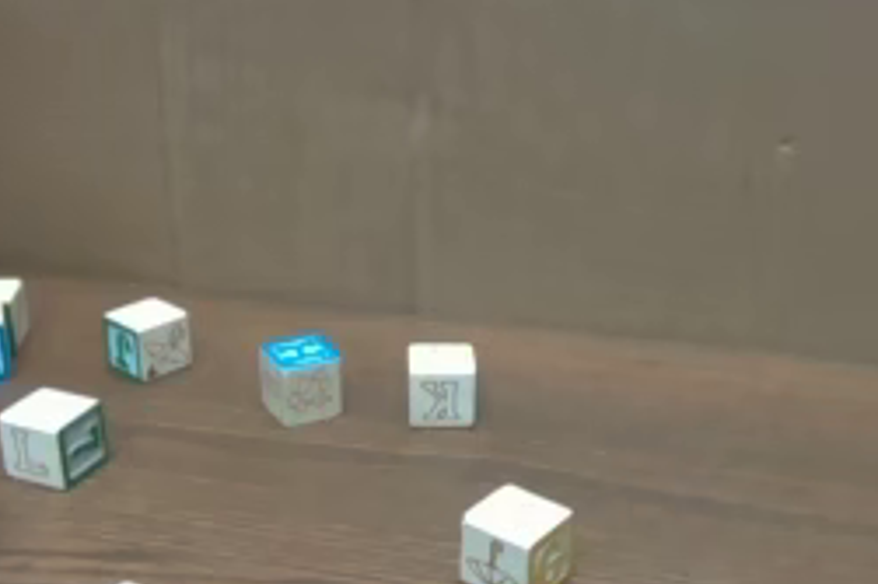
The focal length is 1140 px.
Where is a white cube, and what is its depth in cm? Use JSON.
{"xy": [512, 526], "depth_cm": 40.6}
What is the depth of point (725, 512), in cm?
47.2
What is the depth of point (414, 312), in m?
0.657
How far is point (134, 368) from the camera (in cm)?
56.1
